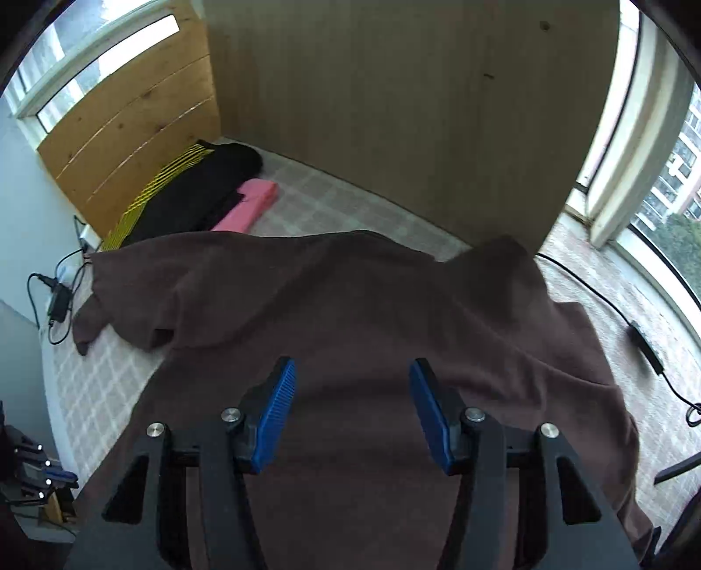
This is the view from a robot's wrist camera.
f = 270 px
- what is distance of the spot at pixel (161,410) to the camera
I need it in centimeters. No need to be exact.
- 18 cm
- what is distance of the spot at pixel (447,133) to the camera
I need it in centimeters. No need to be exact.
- 18 cm
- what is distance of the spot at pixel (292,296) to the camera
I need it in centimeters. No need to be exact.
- 22 cm
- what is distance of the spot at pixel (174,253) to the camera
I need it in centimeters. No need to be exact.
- 24 cm
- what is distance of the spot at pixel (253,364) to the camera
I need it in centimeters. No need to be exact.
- 20 cm
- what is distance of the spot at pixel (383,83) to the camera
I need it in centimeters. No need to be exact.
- 19 cm
